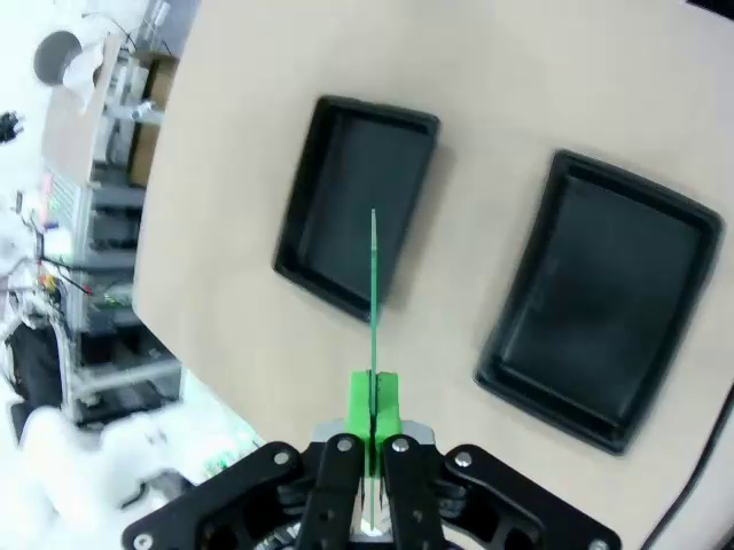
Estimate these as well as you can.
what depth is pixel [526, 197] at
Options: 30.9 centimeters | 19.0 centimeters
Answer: 30.9 centimeters
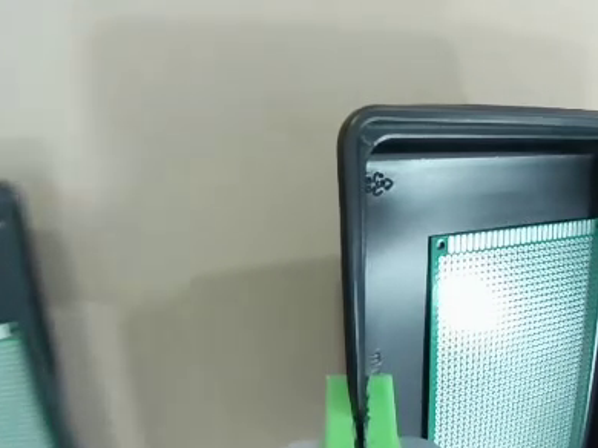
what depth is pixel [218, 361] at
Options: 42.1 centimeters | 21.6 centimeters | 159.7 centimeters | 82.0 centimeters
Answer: 21.6 centimeters
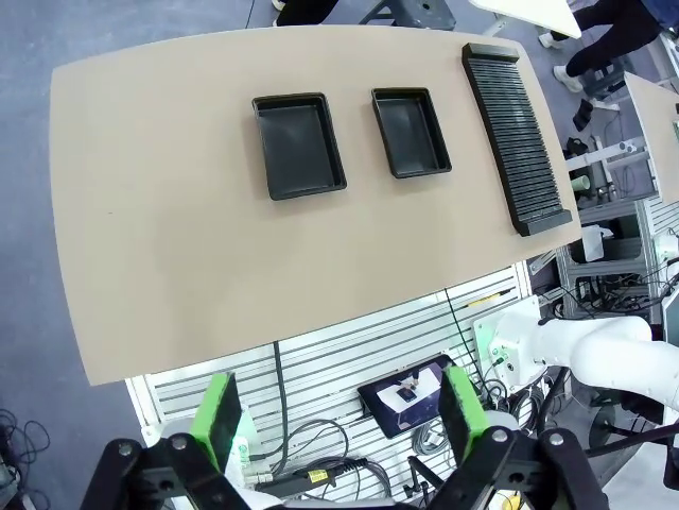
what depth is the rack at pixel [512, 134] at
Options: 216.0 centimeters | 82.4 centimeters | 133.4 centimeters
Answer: 82.4 centimeters
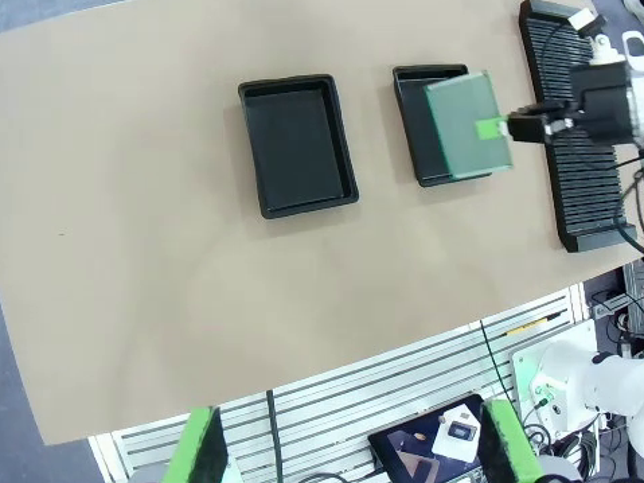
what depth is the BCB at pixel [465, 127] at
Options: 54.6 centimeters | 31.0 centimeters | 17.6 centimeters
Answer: 54.6 centimeters
